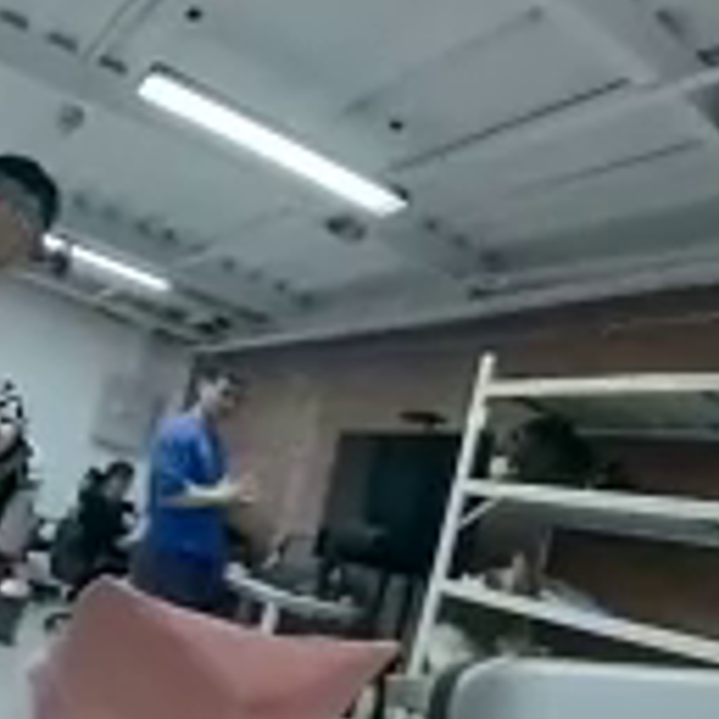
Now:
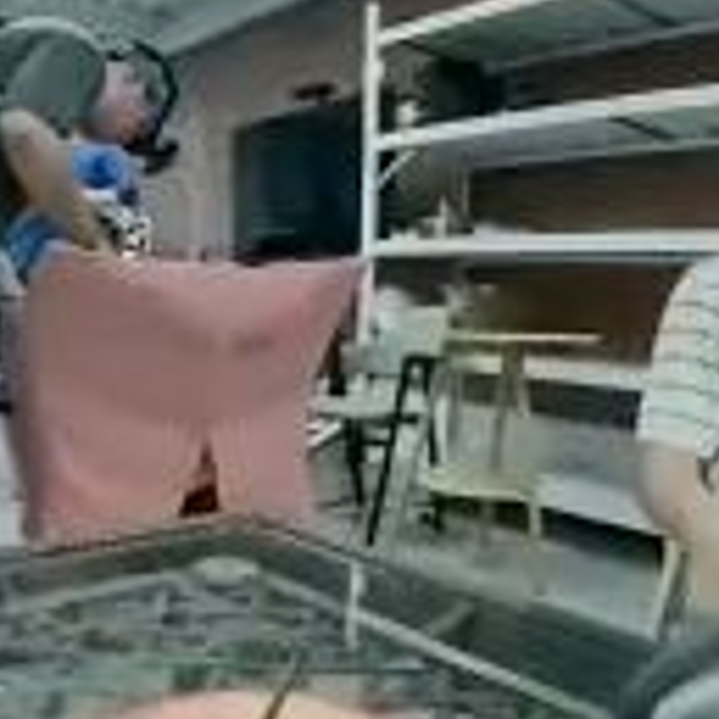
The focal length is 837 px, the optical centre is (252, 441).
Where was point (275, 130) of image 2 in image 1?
[382, 442]
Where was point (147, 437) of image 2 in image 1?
out of view
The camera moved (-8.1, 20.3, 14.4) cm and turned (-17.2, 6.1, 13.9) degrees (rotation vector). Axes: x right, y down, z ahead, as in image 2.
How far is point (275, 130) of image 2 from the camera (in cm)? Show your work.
Same point in image 1: (382, 442)
Lens distortion: too large to triangulate
Estimated depth ≈ 433.1 cm
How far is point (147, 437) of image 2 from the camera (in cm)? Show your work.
Same point in image 1: out of view, so can't triangulate
Estimated depth ≈ 151.2 cm
